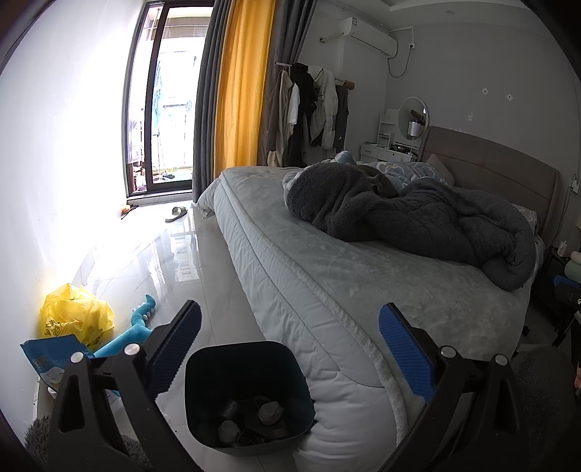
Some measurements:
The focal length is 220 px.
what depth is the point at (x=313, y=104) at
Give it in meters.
about 1.786 meters
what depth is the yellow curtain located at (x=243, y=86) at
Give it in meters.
about 1.619 meters
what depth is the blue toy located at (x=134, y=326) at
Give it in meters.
about 0.633 meters
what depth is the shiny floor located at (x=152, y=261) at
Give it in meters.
about 1.089 meters
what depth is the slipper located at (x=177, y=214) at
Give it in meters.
about 1.650 meters
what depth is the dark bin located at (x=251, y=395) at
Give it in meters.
about 0.522 meters
